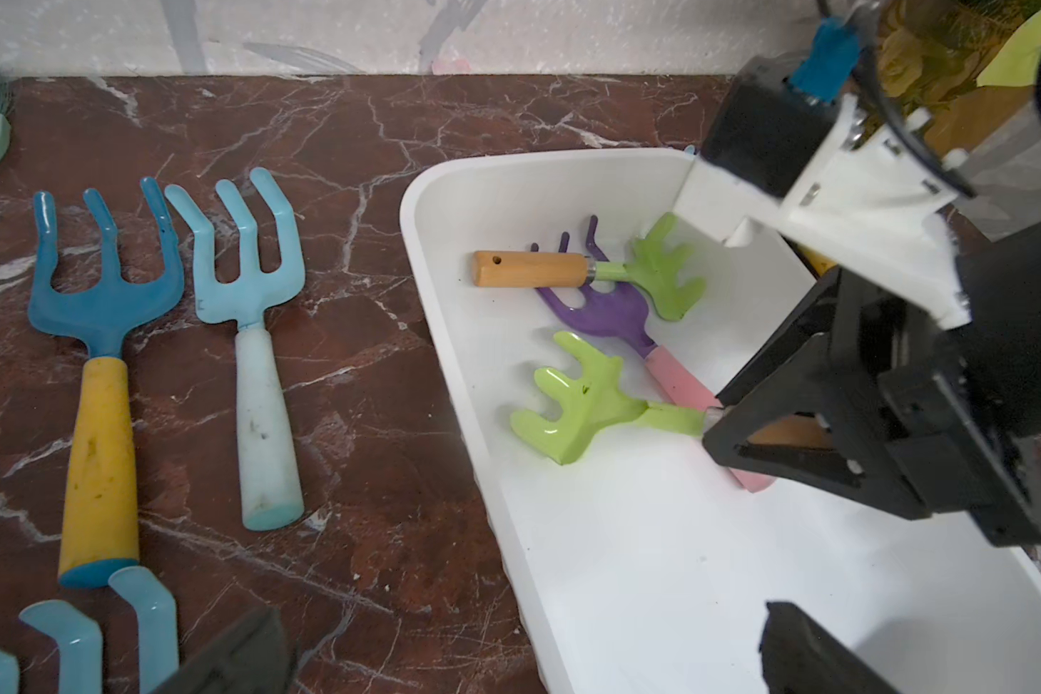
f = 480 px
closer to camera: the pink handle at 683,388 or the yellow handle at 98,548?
The yellow handle is closer to the camera.
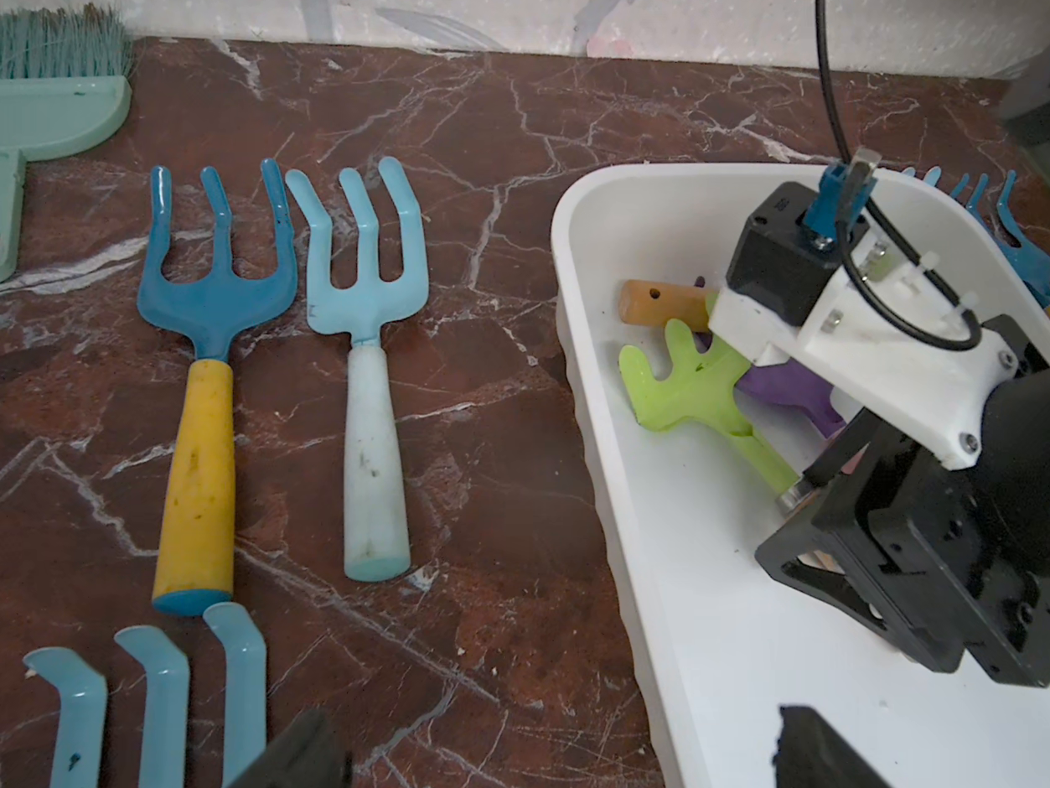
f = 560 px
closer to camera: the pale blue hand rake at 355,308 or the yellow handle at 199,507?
The yellow handle is closer to the camera.
